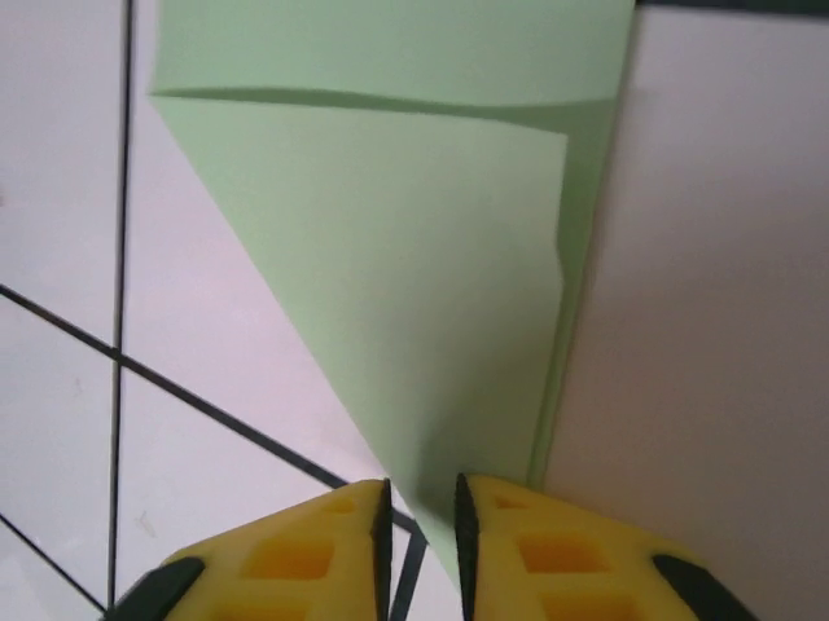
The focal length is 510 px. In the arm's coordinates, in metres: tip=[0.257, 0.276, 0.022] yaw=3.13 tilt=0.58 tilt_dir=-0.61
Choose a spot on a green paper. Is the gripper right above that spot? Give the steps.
Green paper: pixel (390, 149)
Spot straight below the gripper: (443, 487)
Gap right in the image ≈ -0.008 m
Gap up in the image ≈ 0.064 m
Image right, in the arm's axes = (cos(yaw), sin(yaw)) = (cos(3.13), sin(3.13)) = (-1.000, 0.012)
Image up, in the arm's axes = (-sin(yaw), cos(yaw)) = (-0.012, -1.000)
Move = gap right × image right + gap up × image up = -0.008 × (-1.000, 0.012) + 0.064 × (-0.012, -1.000) = (0.007, -0.064) m
New position = tip + move = (0.257, 0.276) + (0.007, -0.064) = (0.264, 0.212) m
Length of the move = √(0.007² + (-0.064)²) = 0.064 m
Lined up (within 0.02 m)? 0.064 ≥ 0.02, so no
